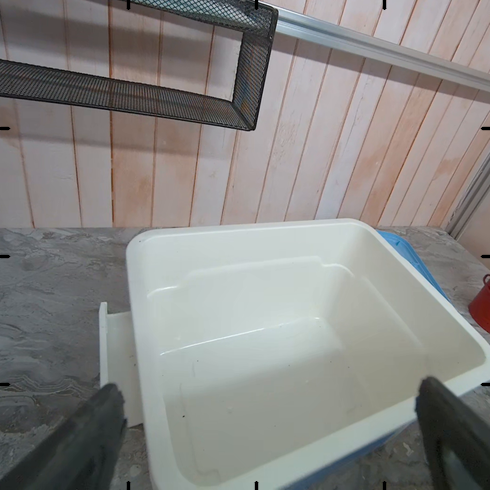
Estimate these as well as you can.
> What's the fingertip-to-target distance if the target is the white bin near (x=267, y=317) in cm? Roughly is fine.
Approx. 39 cm.
